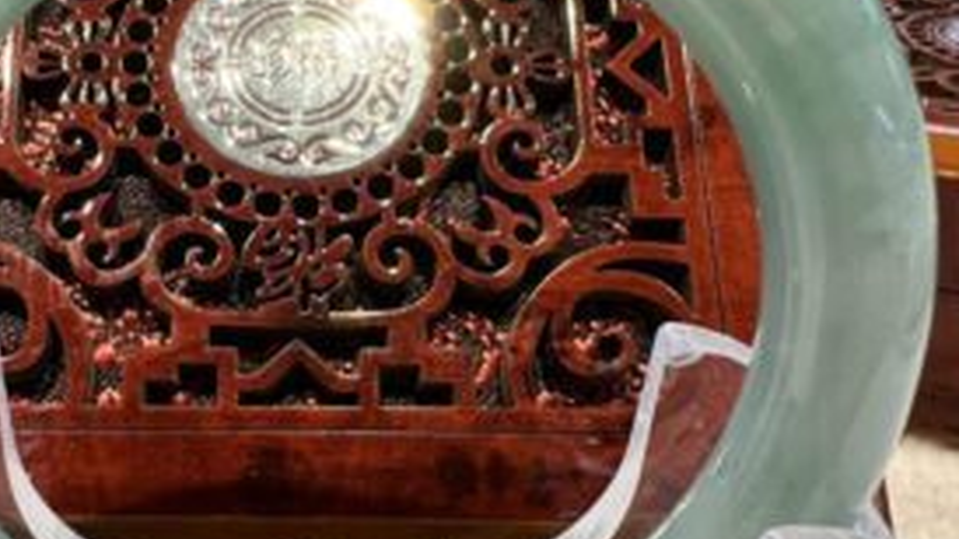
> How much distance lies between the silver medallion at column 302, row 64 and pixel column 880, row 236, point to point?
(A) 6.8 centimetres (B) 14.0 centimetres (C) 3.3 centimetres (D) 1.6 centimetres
A
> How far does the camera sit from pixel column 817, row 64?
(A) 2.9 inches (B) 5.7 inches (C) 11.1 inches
B
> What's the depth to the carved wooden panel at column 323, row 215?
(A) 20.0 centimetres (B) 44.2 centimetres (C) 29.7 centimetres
A
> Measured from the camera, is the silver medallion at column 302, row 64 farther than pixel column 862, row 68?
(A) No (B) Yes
B
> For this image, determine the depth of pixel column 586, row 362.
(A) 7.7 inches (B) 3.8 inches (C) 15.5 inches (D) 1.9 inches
A
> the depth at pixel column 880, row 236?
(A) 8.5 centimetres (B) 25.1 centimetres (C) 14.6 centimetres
C
